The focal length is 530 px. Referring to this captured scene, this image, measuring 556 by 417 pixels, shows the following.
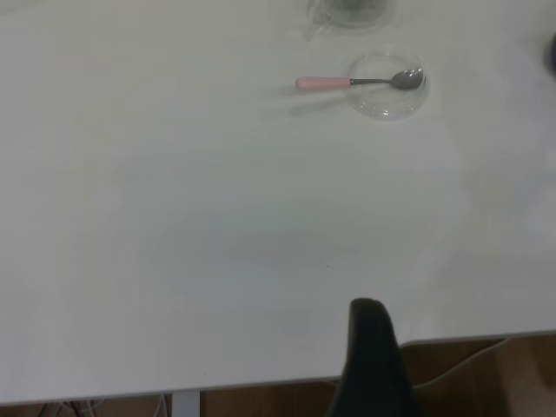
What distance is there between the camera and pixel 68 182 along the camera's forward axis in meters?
0.533

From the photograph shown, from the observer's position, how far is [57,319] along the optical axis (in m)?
0.475

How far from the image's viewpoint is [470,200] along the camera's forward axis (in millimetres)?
519

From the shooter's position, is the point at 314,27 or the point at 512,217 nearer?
the point at 512,217

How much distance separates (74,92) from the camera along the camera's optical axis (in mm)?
581

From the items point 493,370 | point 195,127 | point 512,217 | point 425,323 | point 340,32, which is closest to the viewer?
point 425,323

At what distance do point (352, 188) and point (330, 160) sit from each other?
0.038 m

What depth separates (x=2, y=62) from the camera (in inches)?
23.66

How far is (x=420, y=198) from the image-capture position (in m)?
0.521

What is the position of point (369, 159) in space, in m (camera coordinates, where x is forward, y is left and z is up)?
(0.541, -0.087, 0.056)

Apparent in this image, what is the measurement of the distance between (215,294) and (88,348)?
0.117m

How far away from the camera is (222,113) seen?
56.7cm

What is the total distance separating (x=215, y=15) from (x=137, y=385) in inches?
16.50

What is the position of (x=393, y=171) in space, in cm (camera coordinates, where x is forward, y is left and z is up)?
(53.4, -11.0, 4.3)

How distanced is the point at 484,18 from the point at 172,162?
39.2cm

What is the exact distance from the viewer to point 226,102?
0.574 metres

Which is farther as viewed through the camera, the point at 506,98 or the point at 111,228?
the point at 506,98

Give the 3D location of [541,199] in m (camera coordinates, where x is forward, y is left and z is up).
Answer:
(0.519, -0.249, 0.015)

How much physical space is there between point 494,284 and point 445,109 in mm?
193

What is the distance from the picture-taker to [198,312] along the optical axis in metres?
0.476

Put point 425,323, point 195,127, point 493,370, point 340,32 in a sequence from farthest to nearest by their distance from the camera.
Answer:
point 493,370 → point 340,32 → point 195,127 → point 425,323

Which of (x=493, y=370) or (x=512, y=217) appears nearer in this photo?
(x=512, y=217)

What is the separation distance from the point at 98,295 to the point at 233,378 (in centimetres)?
14.4
